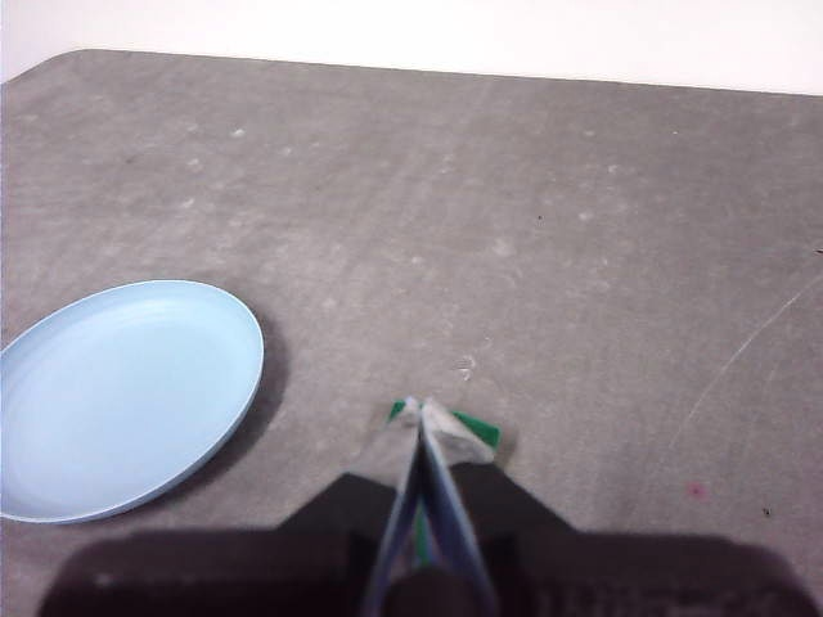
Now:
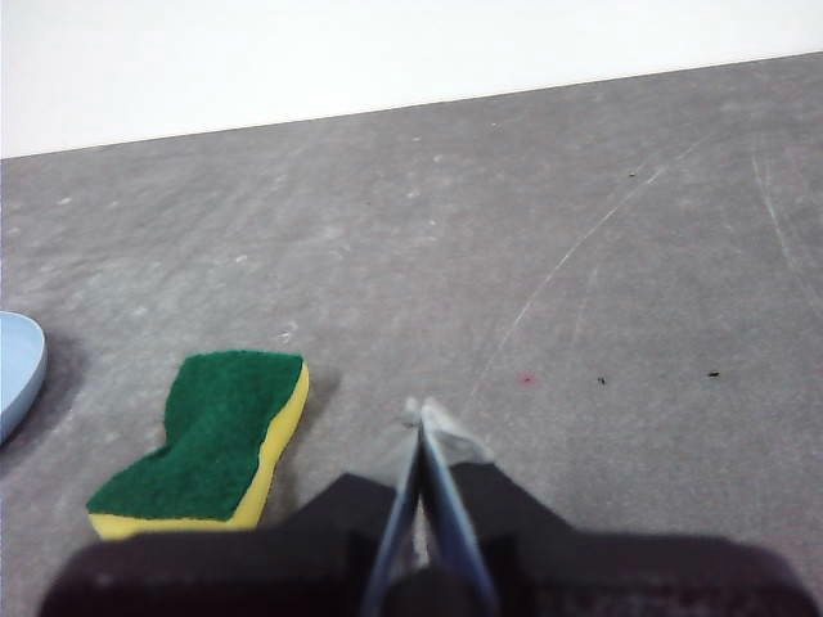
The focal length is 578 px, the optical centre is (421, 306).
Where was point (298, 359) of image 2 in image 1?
[495, 428]
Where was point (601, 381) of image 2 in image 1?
[766, 512]
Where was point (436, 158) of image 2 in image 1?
[611, 169]
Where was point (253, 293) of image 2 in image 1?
[432, 310]
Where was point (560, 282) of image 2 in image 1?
[734, 379]
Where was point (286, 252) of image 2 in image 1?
[459, 263]
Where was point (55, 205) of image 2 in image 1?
[230, 137]
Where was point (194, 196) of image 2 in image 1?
[364, 160]
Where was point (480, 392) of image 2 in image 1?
[650, 492]
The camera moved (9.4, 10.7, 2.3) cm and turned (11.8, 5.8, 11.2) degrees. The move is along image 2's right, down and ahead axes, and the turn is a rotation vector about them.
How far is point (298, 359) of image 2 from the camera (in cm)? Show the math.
Match in image 1: (495, 428)
Lens distortion: small
Without the rotation = (495, 428) rotated by (-11.8, -5.8, -11.2) degrees = (475, 545)
Disparity in y = 545 − 359 = 186 px
Pixels from centre = 545 − 306 = 239 px
Depth = (focal length × move down − pixels from centre × move ahead) / disparity = (578 × 10.7 − 239 × 2.3) / 186 = (6184.6 − 549.7) / 186 = 5634.9 / 186 = 30.3 cm
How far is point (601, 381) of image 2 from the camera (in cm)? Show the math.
Match in image 1: (766, 512)
Lens distortion: small
Without the rotation = (766, 512) rotated by (-11.8, -5.8, -11.2) degrees = (761, 570)
Disparity in y = 570 − 381 = 189 px
Pixels from centre = 570 − 306 = 264 px
Depth = (focal length × move down − pixels from centre × move ahead) / disparity = (578 × 10.7 − 264 × 2.3) / 189 = (6184.6 − 607.2) / 189 = 5577.4 / 189 = 29.5 cm
